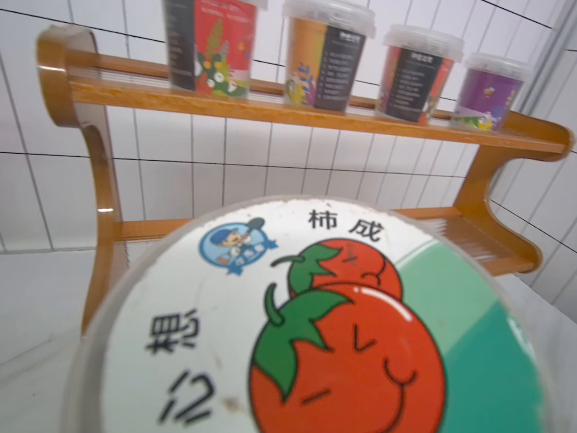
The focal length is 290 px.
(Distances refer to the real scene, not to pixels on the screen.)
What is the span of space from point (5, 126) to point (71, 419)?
0.51 m

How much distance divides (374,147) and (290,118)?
0.47 metres

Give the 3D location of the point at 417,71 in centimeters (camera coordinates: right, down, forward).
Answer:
(10.5, -10.9, 23.6)

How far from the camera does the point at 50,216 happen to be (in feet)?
1.59

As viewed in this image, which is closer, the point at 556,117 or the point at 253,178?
the point at 253,178

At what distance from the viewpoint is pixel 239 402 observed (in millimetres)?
60

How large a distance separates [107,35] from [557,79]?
83.9 centimetres

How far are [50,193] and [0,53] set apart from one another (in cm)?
17.3

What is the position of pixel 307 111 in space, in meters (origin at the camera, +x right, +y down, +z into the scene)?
(0.014, -0.065, 0.199)

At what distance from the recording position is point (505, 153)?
37.7 centimetres

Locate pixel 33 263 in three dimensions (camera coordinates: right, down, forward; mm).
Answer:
(-356, 64, 439)

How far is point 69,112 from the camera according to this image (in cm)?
15.3

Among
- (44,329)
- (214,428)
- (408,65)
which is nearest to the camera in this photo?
(214,428)

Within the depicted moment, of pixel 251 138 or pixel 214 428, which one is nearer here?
pixel 214 428

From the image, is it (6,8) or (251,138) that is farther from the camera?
(251,138)

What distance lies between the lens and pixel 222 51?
18.1 centimetres

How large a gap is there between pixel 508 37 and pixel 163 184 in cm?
72.5

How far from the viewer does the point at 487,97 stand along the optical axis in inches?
11.55

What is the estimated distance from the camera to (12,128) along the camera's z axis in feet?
1.40

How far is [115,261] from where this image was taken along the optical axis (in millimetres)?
241

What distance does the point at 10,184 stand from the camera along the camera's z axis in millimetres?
454

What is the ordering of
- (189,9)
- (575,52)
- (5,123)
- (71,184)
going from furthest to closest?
(575,52), (71,184), (5,123), (189,9)

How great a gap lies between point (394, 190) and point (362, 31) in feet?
1.76
